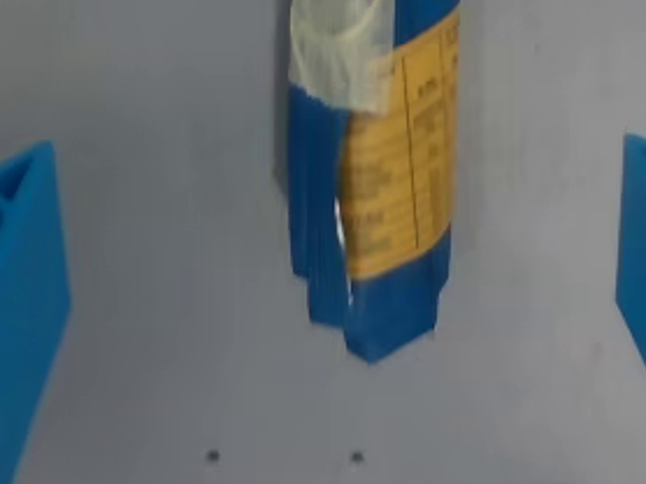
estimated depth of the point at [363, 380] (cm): 34.8
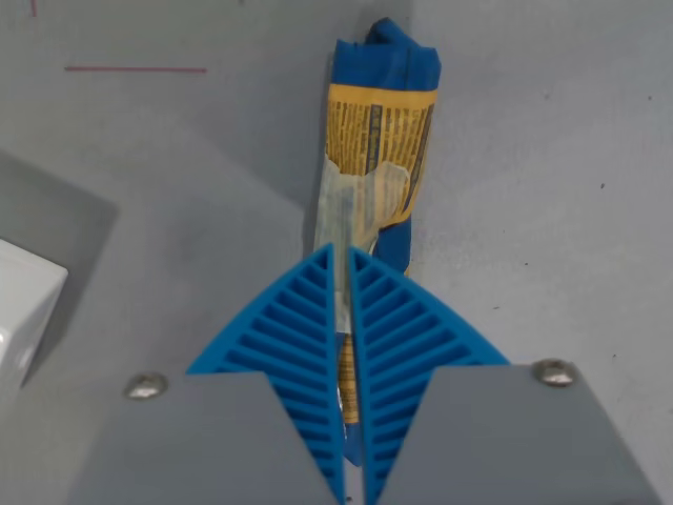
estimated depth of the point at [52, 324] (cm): 24.8
